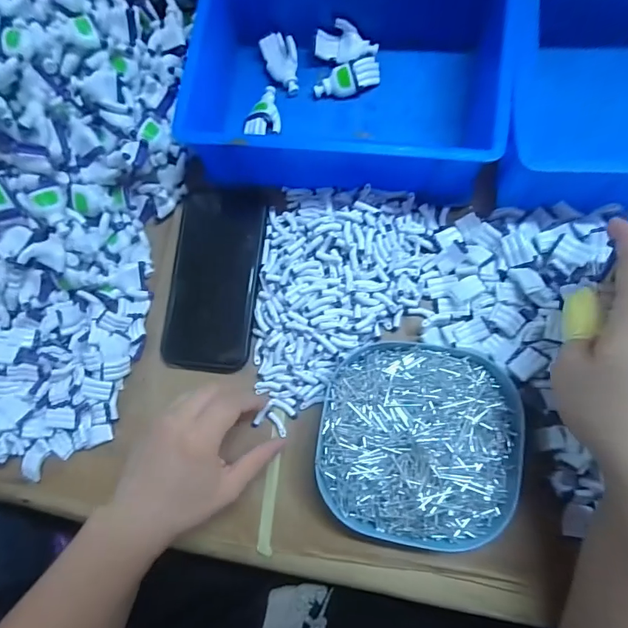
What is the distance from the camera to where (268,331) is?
34.0 cm

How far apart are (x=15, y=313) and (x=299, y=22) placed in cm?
37.2

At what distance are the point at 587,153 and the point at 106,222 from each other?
0.440 m

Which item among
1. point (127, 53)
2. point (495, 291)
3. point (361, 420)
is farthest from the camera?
point (127, 53)

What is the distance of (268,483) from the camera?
1.069 feet

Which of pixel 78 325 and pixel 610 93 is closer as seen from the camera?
pixel 78 325

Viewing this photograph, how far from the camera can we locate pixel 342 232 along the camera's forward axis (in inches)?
13.41

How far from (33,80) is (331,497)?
404 mm

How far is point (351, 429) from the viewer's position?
0.302m

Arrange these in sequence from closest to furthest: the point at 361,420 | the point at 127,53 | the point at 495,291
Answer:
the point at 361,420
the point at 495,291
the point at 127,53

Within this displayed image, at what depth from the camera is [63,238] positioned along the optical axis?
343 mm

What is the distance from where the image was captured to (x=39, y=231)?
33.8 cm

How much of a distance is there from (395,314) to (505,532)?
7.48 inches

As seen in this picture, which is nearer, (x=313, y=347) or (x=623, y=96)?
(x=313, y=347)

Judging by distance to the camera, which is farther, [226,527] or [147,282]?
[147,282]

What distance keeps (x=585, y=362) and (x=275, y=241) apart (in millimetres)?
245

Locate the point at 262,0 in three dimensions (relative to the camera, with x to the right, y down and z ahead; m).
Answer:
(-0.047, -0.277, 0.392)

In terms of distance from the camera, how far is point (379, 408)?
0.989 ft

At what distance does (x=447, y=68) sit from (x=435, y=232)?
0.503ft

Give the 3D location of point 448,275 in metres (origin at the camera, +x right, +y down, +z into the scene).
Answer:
(0.110, -0.030, 0.351)

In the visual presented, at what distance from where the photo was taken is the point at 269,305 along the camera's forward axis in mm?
341

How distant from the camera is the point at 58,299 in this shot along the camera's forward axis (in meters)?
0.361

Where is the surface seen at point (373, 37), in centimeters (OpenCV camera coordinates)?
(5.3, -25.0, 40.6)
